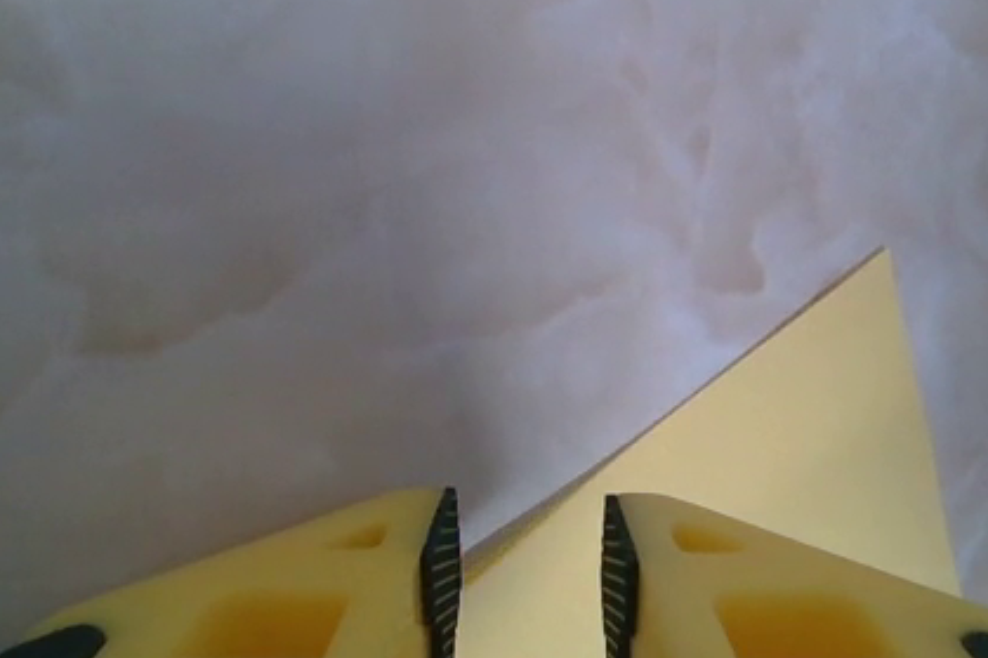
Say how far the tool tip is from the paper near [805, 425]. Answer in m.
0.058 meters
